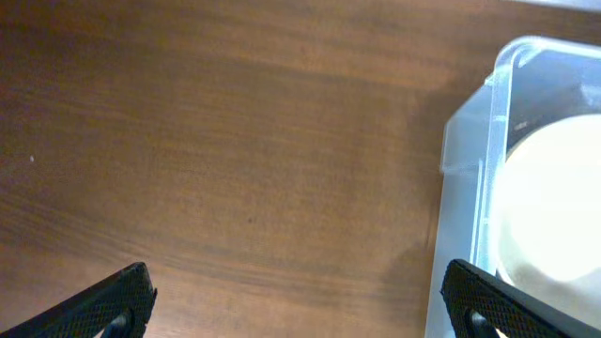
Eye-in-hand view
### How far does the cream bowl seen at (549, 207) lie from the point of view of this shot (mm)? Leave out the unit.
328

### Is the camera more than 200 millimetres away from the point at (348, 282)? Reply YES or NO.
YES

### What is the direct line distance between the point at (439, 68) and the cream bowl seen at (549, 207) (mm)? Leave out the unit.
204

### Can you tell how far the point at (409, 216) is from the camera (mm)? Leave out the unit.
357

